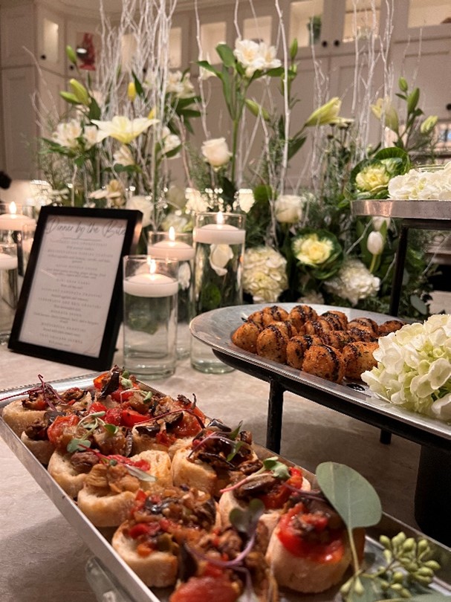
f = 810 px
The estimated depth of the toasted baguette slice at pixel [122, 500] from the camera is twenty-one inches.
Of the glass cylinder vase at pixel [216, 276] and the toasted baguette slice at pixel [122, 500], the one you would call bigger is the glass cylinder vase.
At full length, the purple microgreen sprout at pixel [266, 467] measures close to two inches.
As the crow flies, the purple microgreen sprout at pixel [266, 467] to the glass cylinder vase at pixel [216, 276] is twenty-three inches.
